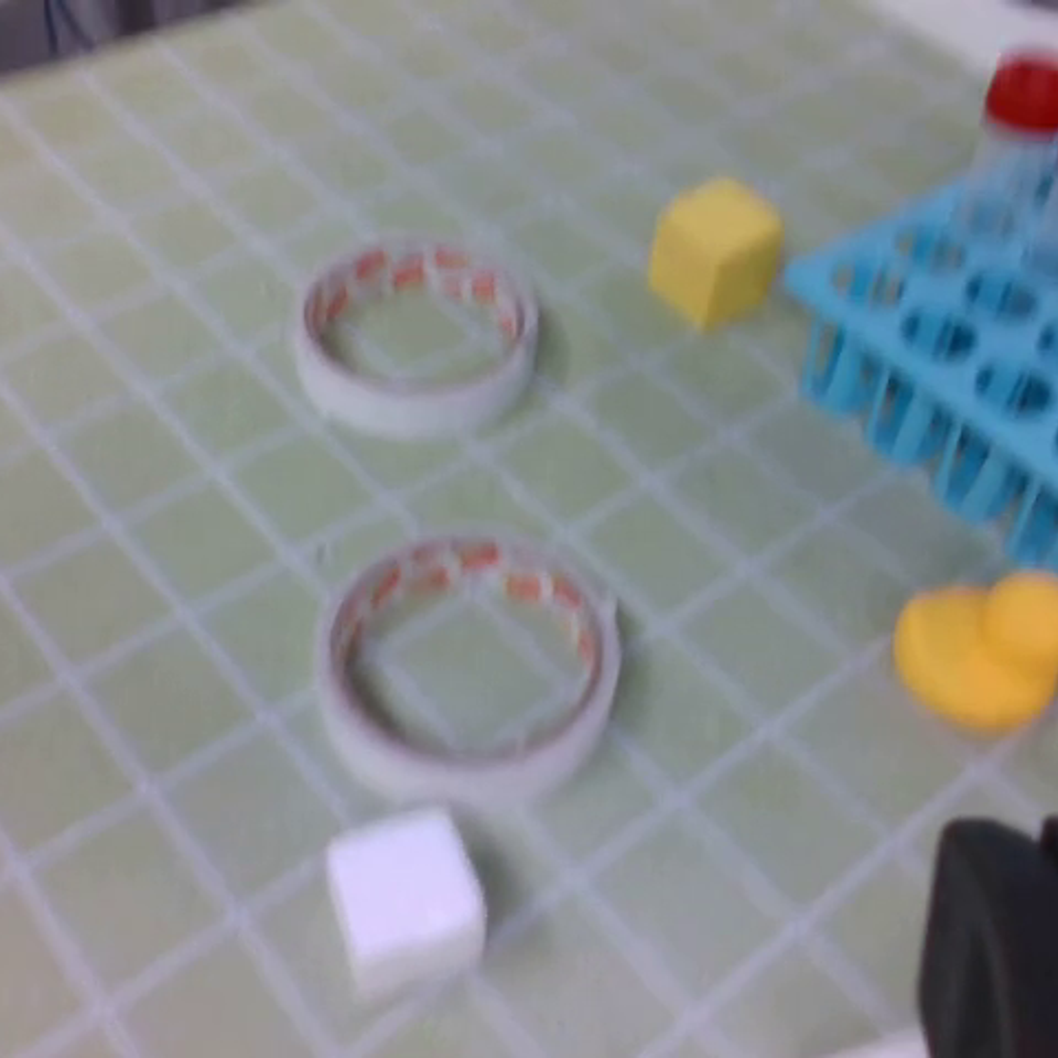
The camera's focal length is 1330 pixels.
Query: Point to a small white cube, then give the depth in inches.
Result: (404, 891), 14.3 in
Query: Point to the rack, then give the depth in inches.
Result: (988, 375), 19.2 in
